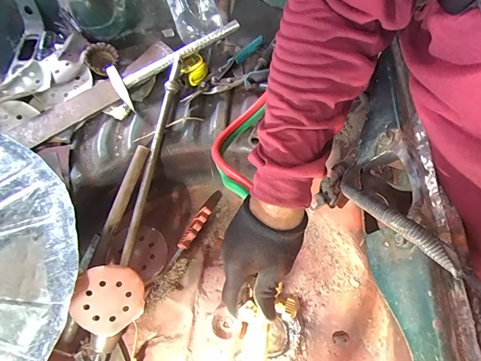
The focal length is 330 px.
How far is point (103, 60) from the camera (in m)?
0.67
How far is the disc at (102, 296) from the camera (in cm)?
52.7
